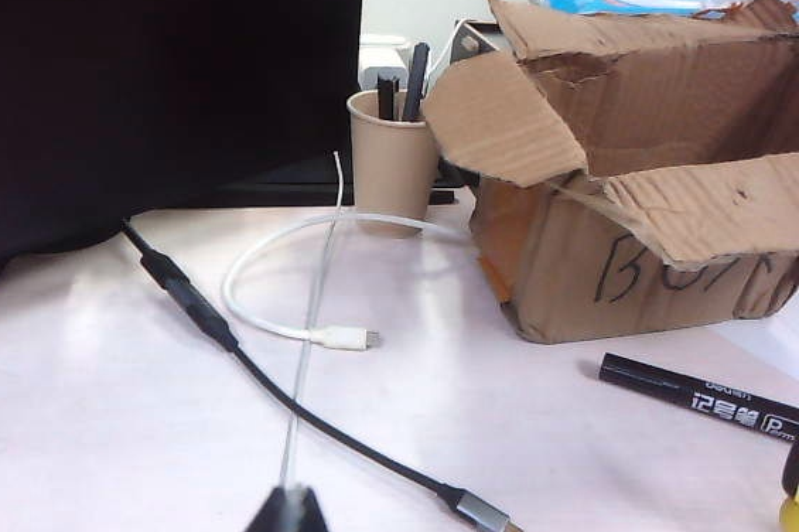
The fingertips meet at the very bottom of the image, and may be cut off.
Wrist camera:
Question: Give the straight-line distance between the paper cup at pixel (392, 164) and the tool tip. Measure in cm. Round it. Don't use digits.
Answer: Thirty-six centimetres

